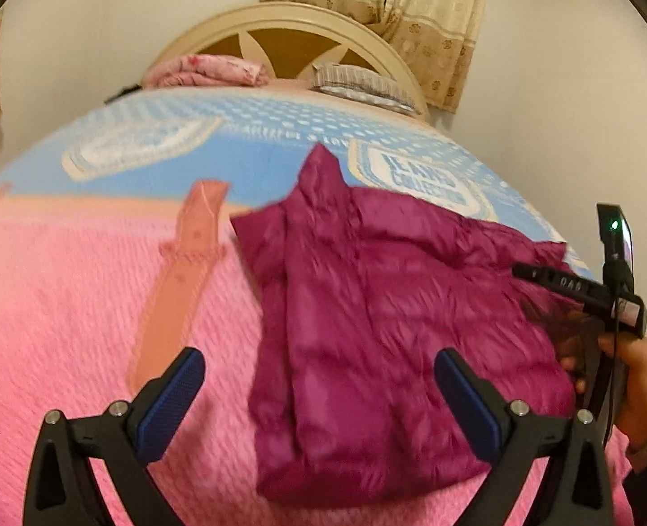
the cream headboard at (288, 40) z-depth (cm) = 121
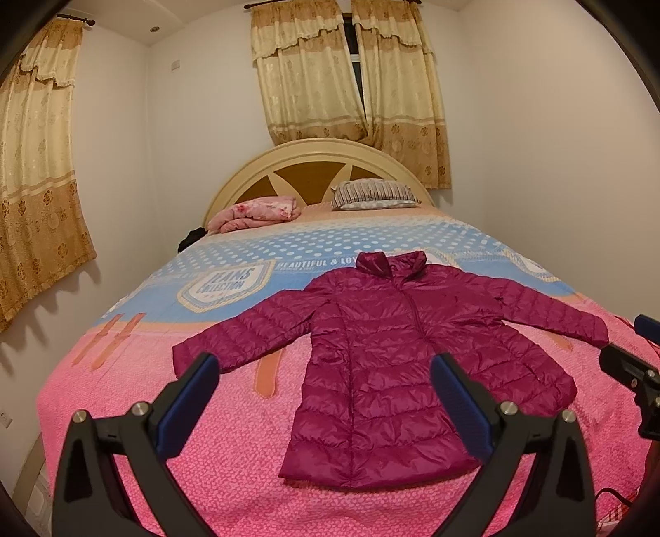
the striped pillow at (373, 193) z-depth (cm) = 160
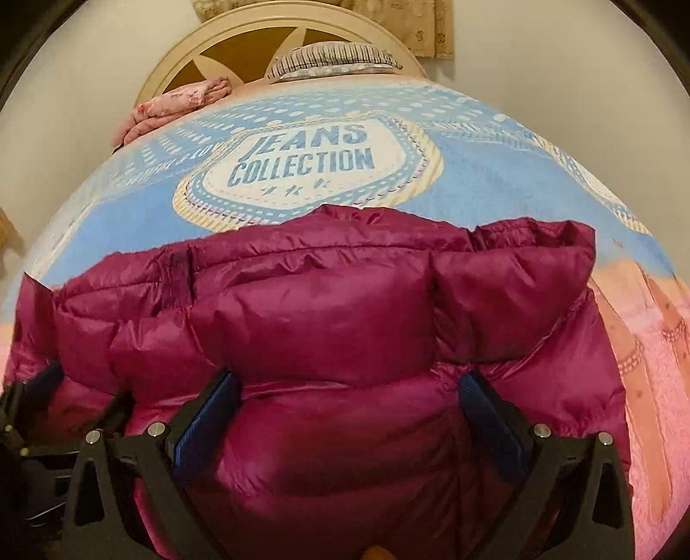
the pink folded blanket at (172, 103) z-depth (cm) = 68
